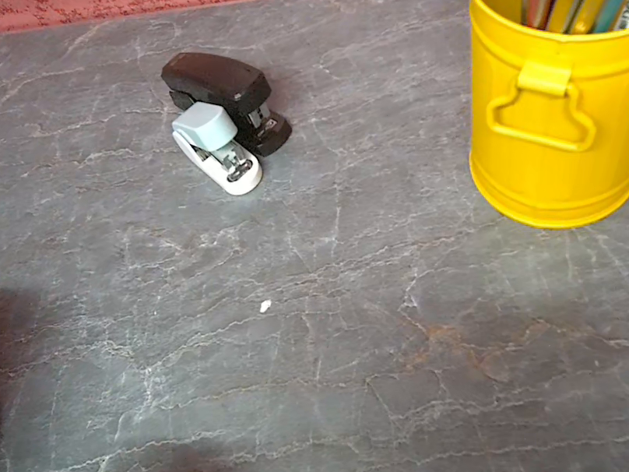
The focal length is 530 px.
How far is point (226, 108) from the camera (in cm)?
32.9
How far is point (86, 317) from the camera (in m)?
0.309
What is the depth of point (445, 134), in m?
0.332
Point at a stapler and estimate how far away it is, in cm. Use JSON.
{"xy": [203, 79], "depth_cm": 33.8}
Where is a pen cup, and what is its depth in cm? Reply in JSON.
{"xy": [567, 94], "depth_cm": 20.4}
